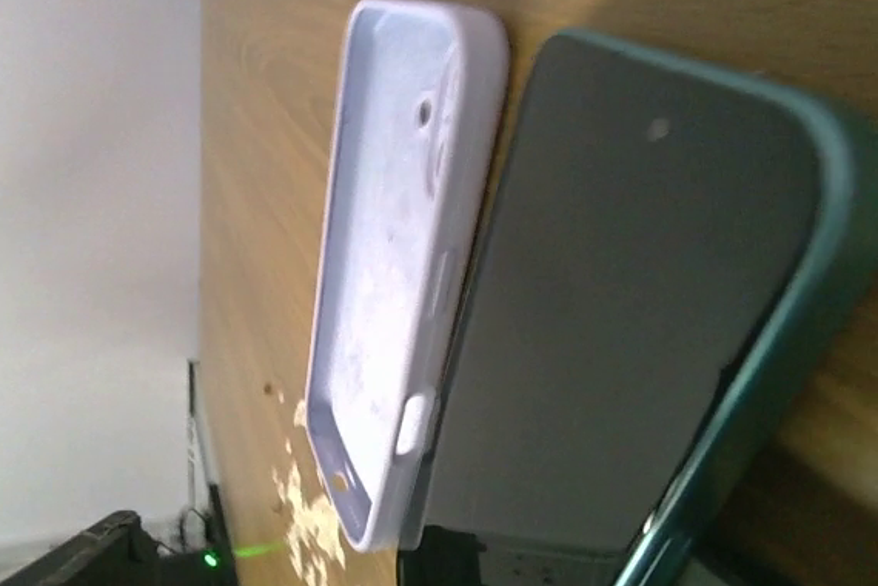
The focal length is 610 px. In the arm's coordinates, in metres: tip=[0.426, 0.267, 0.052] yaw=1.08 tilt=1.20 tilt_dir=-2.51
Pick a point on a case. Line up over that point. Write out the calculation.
Case: pixel (421, 93)
Spot straight below the gripper: (541, 514)
Error right in the picture ≈ -0.051 m
Error up in the picture ≈ 0.091 m
Picture right, in the arm's axes = (cos(yaw), sin(yaw)) = (cos(1.08), sin(1.08)) = (0.471, 0.882)
Picture up, in the arm's axes = (-sin(yaw), cos(yaw)) = (-0.882, 0.471)
Move = error right × picture right + error up × picture up = -0.051 × (0.471, 0.882) + 0.091 × (-0.882, 0.471) = (-0.104, -0.002) m
Target = tip + move = (0.426, 0.267) + (-0.104, -0.002) = (0.322, 0.265) m
Length of the move = √((-0.104)² + (-0.002)²) = 0.104 m
Already lined up (within 0.02 m)? 0.104 ≥ 0.02, so no
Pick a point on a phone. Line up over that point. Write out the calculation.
Phone: pixel (678, 253)
Spot straight below the gripper: (541, 514)
Error right in the picture ≈ 0.031 m
Error up in the picture ≈ 0.044 m
Picture right, in the arm's axes = (cos(yaw), sin(yaw)) = (cos(1.08), sin(1.08)) = (0.471, 0.882)
Picture up, in the arm's axes = (-sin(yaw), cos(yaw)) = (-0.882, 0.471)
Move = error right × picture right + error up × picture up = 0.031 × (0.471, 0.882) + 0.044 × (-0.882, 0.471) = (-0.024, 0.048) m
Target = tip + move = (0.426, 0.267) + (-0.024, 0.048) = (0.402, 0.315) m
Length of the move = √((-0.024)² + 0.048²) = 0.054 m
Already lined up (within 0.02 m)? 0.054 ≥ 0.02, so no
